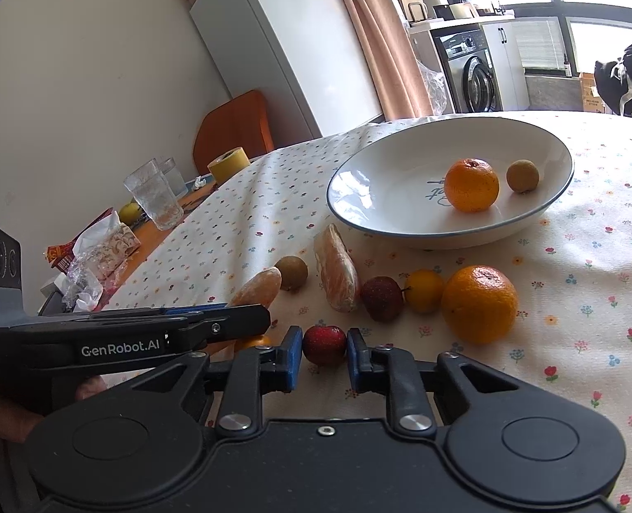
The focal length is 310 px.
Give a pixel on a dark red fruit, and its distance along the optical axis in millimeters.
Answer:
(382,297), 166 millimeters

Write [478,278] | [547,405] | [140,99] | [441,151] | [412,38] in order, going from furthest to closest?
[412,38], [140,99], [441,151], [478,278], [547,405]

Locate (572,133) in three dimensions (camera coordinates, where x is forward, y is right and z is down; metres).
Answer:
(0.242, 0.298, -0.146)

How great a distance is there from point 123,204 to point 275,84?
0.818 meters

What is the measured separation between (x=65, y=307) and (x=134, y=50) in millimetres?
1190

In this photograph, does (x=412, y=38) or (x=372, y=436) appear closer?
(x=372, y=436)

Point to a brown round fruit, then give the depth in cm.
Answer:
(293,272), 22.5 cm

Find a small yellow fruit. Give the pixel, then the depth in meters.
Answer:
(423, 291), 0.159 meters

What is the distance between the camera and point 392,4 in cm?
89.9

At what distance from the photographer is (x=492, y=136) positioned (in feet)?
0.814

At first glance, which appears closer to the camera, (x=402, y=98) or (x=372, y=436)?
(x=372, y=436)

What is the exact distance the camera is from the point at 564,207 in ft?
0.572

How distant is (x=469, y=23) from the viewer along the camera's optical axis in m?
1.232

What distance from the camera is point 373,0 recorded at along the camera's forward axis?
0.877 m

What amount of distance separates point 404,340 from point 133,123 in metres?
1.401

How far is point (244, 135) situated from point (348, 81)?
451mm

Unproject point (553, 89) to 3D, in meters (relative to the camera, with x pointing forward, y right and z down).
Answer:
(1.634, 1.904, -1.362)

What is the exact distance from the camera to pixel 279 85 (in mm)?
970

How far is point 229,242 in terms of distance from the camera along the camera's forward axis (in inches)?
13.65

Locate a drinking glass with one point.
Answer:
[154, 200]

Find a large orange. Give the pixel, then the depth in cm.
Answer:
(479, 303), 12.3 cm

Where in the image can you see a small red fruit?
(324, 343)

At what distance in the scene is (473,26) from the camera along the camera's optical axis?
1294 mm
